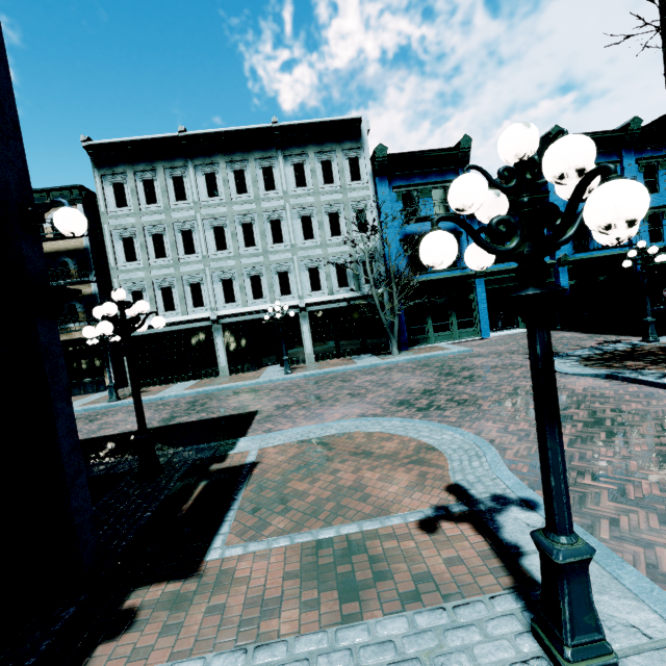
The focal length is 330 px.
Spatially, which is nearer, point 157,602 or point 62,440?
point 157,602

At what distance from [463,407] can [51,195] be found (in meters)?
24.1

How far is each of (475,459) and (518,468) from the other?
0.63 meters

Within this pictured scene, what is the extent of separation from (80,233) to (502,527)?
5.81m

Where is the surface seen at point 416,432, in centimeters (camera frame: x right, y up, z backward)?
(179, -213, -712)

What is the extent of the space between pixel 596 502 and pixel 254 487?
4.84 m

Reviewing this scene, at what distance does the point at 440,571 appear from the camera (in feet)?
10.8

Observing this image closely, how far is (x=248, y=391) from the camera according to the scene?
14375 millimetres

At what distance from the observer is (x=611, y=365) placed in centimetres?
1018

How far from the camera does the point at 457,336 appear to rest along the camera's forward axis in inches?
778

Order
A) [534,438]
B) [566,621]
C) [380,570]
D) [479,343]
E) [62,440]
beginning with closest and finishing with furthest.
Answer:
[566,621], [380,570], [62,440], [534,438], [479,343]

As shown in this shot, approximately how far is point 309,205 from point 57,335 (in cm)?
1703

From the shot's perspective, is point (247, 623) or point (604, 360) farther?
point (604, 360)

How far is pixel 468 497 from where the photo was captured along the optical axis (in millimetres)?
4391

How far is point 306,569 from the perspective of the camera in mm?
3582

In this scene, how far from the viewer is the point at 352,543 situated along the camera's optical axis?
153 inches

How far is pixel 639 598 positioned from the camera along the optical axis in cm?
271

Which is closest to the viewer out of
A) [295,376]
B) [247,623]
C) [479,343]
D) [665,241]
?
[247,623]

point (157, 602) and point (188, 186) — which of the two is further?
point (188, 186)

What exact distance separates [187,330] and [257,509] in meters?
16.1

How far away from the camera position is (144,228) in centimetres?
1862

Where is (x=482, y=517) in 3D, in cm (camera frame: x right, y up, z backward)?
(178, -220, -397)

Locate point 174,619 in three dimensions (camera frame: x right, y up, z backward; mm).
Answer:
(-1519, -2744, -3188)
